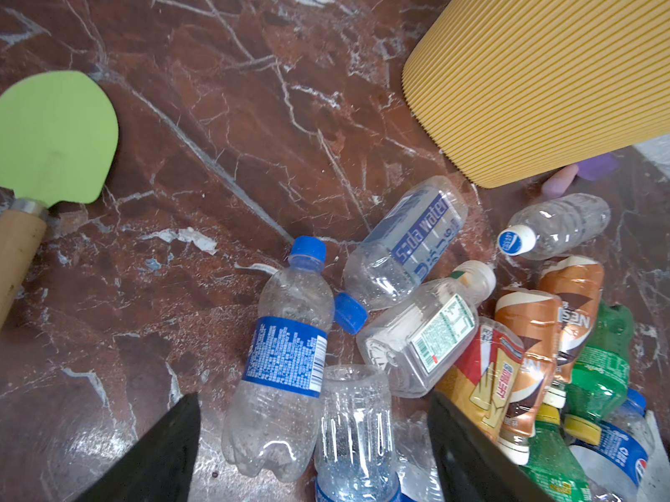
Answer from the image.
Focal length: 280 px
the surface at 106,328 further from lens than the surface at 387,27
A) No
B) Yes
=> A) No
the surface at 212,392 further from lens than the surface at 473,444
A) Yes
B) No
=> A) Yes
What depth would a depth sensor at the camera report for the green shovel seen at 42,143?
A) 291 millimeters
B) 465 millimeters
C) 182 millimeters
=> C) 182 millimeters
